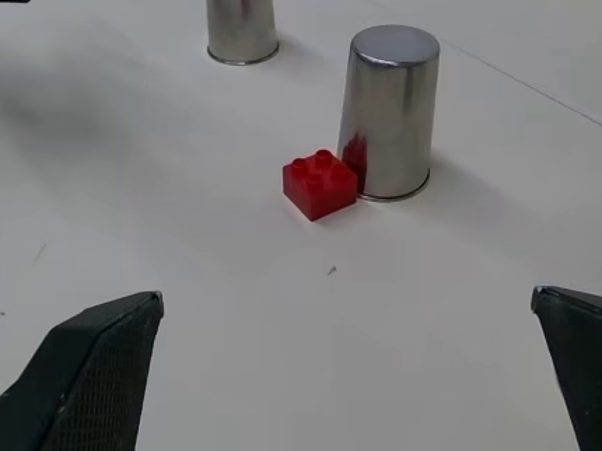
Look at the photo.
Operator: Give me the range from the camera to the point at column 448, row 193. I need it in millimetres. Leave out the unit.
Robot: 304
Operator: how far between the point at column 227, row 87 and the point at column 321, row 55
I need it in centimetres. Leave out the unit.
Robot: 8.2
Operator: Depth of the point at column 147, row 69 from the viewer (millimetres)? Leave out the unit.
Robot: 414
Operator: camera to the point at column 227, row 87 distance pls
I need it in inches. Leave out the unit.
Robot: 15.6
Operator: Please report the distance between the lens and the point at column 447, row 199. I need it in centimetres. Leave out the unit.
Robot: 30.1
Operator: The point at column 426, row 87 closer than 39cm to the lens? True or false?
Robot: True
